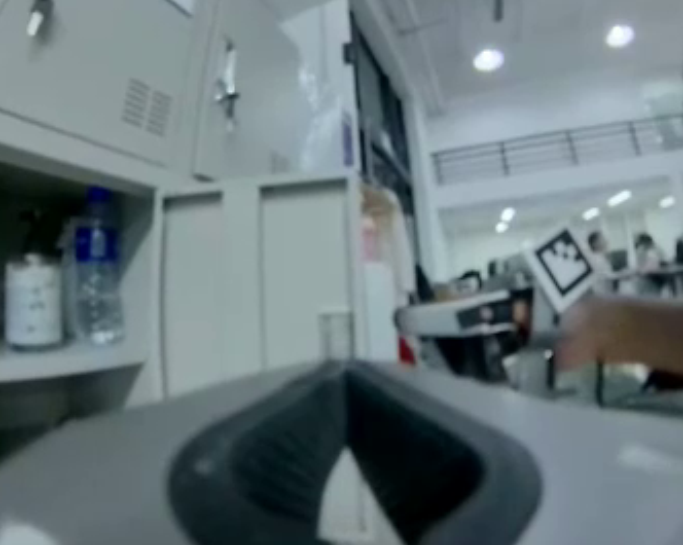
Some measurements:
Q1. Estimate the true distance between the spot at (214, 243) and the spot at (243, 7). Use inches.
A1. 20

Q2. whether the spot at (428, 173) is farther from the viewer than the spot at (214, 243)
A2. Yes.

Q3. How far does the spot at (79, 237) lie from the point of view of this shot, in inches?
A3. 14

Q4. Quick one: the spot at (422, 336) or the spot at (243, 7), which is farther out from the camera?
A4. spot at (243, 7)

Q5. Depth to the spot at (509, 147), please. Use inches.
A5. 207

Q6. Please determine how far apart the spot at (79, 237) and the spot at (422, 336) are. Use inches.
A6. 18

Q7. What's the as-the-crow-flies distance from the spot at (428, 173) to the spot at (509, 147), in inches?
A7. 70

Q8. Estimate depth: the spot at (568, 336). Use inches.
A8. 10

